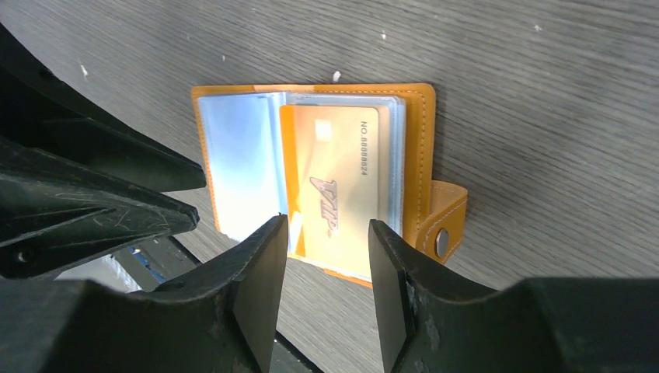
What vertical direction in the picture is the pale gold credit card from the card holder at (433, 198), up or down?
up

Which side of the card holder at (433, 198) are the gripper jaws on in the image, right or left?
left

